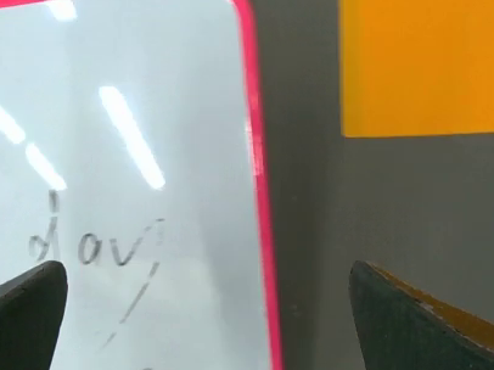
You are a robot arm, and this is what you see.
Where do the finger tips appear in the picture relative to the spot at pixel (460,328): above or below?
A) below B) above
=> B
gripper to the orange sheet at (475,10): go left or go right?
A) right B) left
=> A
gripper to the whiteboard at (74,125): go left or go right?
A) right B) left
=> B
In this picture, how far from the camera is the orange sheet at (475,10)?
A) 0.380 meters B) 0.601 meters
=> A
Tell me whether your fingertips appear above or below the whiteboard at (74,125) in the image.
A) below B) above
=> A
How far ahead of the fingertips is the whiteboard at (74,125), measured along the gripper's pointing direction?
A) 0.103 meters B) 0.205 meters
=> A
